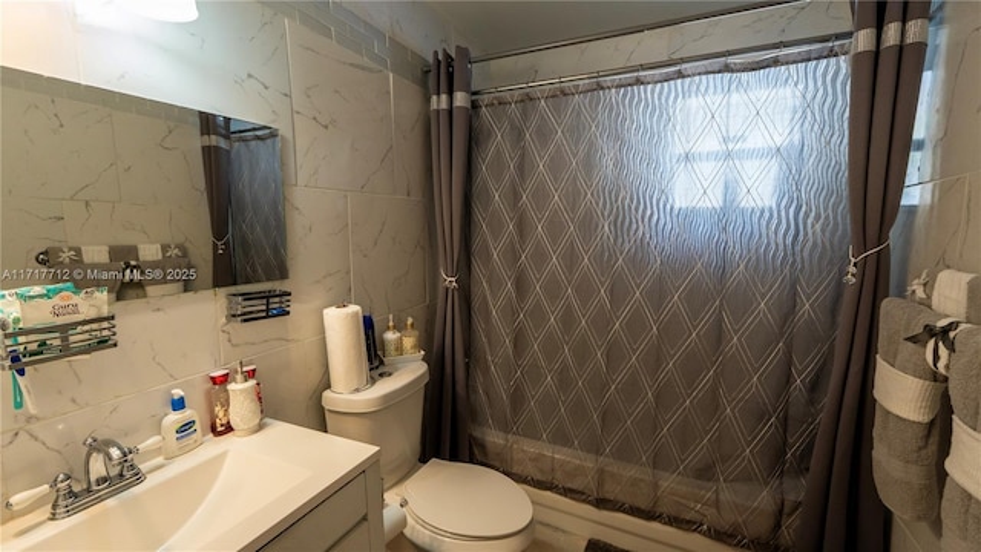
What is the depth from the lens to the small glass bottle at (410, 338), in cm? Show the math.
Edges: (408, 316), (411, 354)
Real span parallel to the image plane ≈ 14.6 cm
Span in the image = √((411 − 408)² + (354 − 316)²) = 38 px
Focal length ≈ 420 px
Distance from the camera = focal length × real span ÷ span in the image = 420 × 14.6 ÷ 38 = 161.4 cm
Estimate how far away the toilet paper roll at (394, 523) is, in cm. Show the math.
Edges: (388, 504), (392, 540)
Real span parallel to the image plane ≈ 10.6 cm
Span in the image = √((392 − 388)² + (540 − 504)²) = 36 px
Distance from the camera = focal length × real span ÷ span in the image = 420 × 10.6 ÷ 36 = 123.7 cm
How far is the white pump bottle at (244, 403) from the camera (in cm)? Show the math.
Edges: (240, 361), (247, 435)
Real span parallel to the image plane ≈ 19.2 cm
Span in the image = √((247 − 240)² + (435 − 361)²) = 74 px
Distance from the camera = focal length × real span ÷ span in the image = 420 × 19.2 ÷ 74 = 109.0 cm
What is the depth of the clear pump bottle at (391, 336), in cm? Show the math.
Edges: (390, 314), (392, 357)
Real span parallel to the image plane ≈ 16.2 cm
Span in the image = √((392 − 390)² + (357 − 314)²) = 43 px
Distance from the camera = focal length × real span ÷ span in the image = 420 × 16.2 ÷ 43 = 158.2 cm
